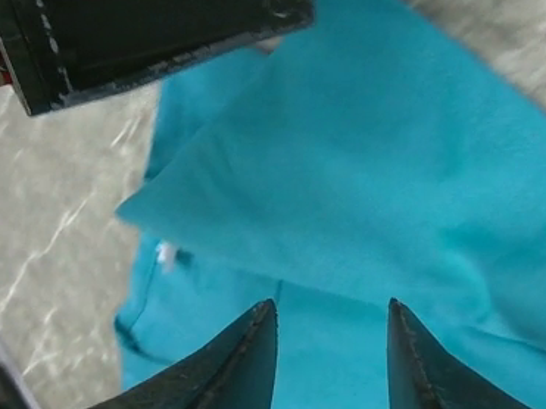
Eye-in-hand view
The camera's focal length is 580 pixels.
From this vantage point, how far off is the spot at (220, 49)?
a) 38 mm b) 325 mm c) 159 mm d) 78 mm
c)
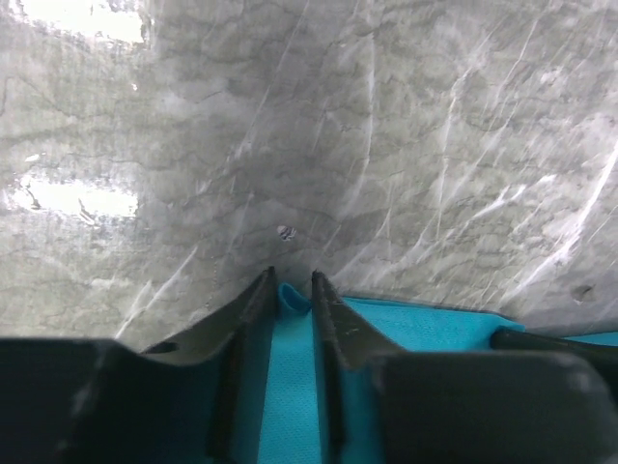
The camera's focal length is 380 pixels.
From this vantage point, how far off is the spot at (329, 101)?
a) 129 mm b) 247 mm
a)
